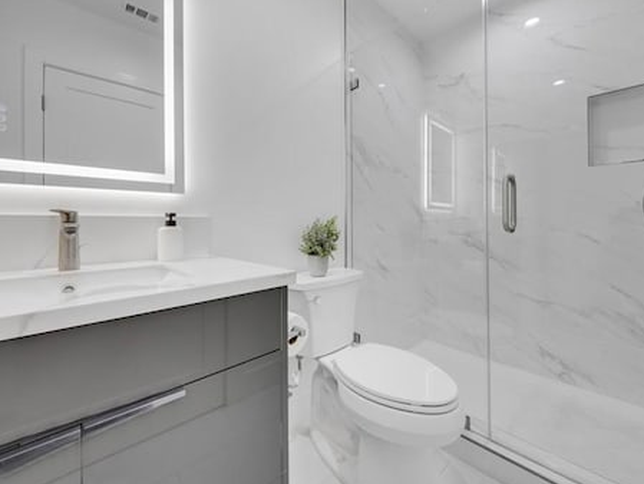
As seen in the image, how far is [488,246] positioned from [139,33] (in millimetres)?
1939

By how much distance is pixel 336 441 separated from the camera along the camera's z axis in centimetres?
140

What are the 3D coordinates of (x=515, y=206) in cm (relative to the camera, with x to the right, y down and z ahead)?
(108, -21, 186)

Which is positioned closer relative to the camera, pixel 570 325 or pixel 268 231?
pixel 268 231

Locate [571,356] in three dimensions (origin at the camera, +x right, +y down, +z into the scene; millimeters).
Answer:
(1299, 588, 1786)

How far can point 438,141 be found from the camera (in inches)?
80.6

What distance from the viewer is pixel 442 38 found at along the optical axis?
79.1 inches

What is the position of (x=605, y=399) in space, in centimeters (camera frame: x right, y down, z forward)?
(138, 76, 169)

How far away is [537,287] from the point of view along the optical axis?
6.15 feet

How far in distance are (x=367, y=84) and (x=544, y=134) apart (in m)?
1.00

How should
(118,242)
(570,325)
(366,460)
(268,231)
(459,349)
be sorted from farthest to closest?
(459,349) → (570,325) → (268,231) → (366,460) → (118,242)

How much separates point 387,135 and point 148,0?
1.36 meters

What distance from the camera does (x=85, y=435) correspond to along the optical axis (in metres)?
0.58

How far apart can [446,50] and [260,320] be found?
6.77ft

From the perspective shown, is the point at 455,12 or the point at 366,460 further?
the point at 455,12

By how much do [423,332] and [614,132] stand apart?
4.94 ft

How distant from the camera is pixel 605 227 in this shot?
65.1 inches

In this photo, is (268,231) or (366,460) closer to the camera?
(366,460)

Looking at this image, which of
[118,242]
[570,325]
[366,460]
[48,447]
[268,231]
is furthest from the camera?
[570,325]

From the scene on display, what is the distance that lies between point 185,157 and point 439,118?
1585mm

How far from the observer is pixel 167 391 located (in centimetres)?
67

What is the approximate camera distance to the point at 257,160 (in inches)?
54.1

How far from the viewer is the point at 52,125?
931mm
